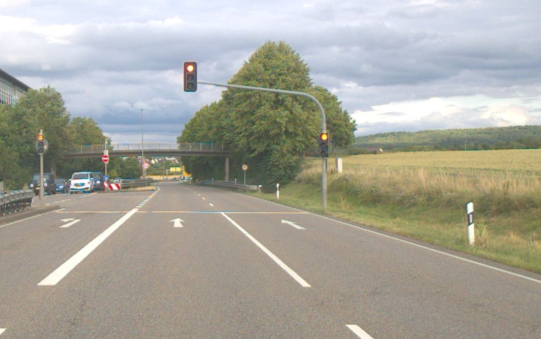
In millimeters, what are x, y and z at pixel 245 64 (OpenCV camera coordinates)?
(-2418, -9589, 79867)

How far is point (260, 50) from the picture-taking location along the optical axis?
263 feet

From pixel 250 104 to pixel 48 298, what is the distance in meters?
67.0

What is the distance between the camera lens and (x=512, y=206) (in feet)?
88.1

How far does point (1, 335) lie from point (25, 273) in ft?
16.5

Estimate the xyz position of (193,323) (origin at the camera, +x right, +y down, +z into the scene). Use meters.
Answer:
(-0.80, 1.51, 8.54)

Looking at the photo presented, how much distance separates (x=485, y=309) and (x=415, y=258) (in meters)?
5.84

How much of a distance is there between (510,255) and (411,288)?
547cm

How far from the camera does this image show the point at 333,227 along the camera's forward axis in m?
24.9

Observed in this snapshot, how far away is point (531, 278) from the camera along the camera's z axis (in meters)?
13.1

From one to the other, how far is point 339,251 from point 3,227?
1085 centimetres

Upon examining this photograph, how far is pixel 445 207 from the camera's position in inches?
1262

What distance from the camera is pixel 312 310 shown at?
374 inches

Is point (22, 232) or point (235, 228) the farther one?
point (235, 228)

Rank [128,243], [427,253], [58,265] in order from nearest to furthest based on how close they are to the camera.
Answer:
[58,265]
[427,253]
[128,243]

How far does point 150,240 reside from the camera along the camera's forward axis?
748 inches

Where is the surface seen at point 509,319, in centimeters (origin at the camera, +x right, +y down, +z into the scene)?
(258, 155, 926)

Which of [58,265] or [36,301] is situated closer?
[36,301]

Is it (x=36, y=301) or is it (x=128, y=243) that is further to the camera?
(x=128, y=243)

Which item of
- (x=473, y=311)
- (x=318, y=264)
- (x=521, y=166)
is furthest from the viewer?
(x=521, y=166)

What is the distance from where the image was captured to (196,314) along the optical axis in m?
9.04

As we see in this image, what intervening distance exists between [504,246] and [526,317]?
9.54 m

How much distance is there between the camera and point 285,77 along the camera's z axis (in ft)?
257
